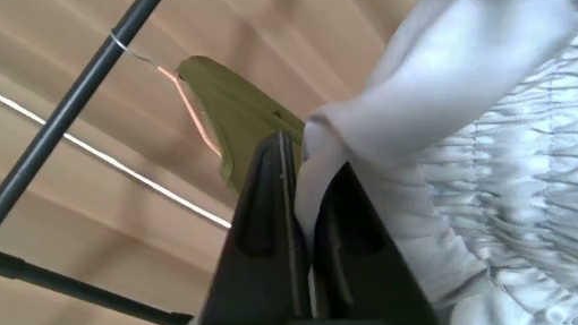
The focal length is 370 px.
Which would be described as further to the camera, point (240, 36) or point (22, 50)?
point (240, 36)

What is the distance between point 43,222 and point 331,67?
0.618m

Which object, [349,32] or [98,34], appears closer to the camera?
[98,34]

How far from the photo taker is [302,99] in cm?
77.7

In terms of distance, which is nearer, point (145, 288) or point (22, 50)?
point (22, 50)

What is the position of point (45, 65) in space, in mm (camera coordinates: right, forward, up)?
(-345, 499, 139)

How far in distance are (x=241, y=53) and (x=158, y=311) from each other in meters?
0.451

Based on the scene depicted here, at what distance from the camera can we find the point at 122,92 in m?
0.563

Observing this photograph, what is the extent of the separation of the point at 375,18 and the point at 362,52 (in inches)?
3.36

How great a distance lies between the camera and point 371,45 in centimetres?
87.0

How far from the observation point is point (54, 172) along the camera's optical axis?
1.741 feet

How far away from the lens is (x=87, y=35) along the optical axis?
522mm

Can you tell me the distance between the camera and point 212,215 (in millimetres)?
729

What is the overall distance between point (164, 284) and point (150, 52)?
424mm

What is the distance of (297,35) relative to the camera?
29.18 inches

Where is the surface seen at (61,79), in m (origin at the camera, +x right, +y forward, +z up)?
(-0.331, 0.515, 0.121)

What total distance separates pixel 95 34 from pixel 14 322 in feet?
1.511

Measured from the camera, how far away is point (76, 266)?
0.584m

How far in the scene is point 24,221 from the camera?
20.61 inches

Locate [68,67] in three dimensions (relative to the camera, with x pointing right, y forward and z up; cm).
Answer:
(-32.1, 51.6, 13.9)

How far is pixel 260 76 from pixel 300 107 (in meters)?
0.121
